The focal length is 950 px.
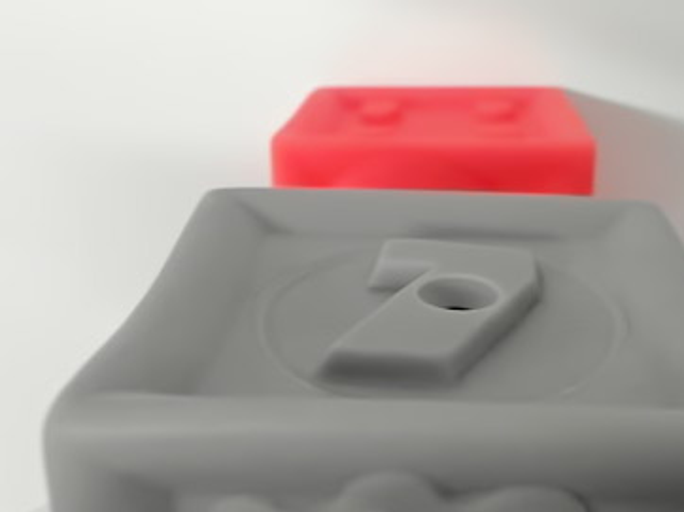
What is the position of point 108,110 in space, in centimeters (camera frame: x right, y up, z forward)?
(-5.0, 3.2, 21.5)

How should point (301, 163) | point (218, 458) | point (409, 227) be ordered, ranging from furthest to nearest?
point (301, 163), point (409, 227), point (218, 458)

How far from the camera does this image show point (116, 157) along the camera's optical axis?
0.22 m

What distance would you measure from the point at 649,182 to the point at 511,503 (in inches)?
5.91

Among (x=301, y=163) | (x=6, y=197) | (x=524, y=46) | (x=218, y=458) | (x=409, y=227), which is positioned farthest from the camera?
(x=6, y=197)

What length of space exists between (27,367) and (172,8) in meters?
0.09

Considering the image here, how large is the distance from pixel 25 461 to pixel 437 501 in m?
0.20

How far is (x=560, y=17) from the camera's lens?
19.7 cm

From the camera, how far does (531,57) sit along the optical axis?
20.0 cm

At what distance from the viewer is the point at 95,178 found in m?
0.22

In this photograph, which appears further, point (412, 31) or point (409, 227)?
point (412, 31)

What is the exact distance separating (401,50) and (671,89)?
0.06m

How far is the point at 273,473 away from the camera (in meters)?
0.07

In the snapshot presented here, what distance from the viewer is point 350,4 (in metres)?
0.20

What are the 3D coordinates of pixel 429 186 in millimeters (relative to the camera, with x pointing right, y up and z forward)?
(15, 12, 159)

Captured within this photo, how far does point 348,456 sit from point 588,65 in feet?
0.49

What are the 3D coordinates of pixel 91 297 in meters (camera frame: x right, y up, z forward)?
(-0.057, -0.009, 0.231)

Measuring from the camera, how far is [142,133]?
0.22 meters

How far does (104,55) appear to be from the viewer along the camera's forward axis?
0.21 metres

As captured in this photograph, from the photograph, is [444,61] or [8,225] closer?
[444,61]

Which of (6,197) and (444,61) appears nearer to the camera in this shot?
(444,61)

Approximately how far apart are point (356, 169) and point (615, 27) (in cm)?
7.5

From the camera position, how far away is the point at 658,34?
19.6 cm
